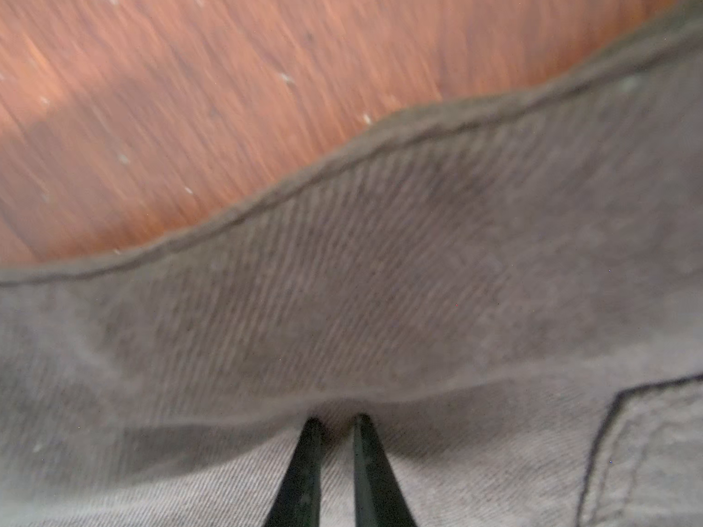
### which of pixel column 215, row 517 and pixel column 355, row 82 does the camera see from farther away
pixel column 215, row 517

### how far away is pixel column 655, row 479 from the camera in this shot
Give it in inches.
3.7

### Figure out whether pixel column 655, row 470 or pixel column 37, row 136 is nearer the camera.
pixel column 37, row 136

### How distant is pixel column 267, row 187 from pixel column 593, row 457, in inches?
4.6

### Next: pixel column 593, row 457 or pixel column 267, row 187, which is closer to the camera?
pixel column 267, row 187

